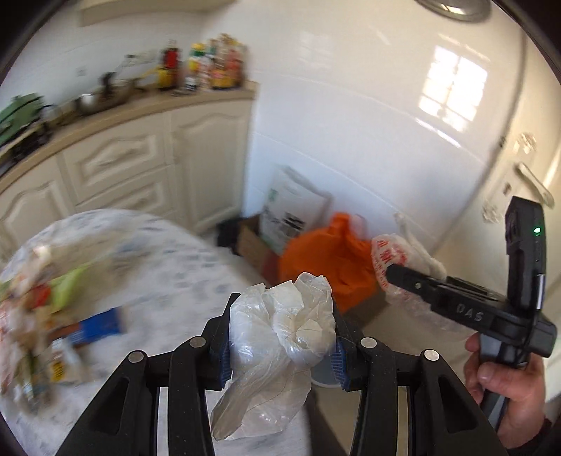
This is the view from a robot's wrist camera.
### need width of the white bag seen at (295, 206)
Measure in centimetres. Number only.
20.8

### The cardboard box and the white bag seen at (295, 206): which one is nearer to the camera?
white bag

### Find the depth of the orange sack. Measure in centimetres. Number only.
70.8

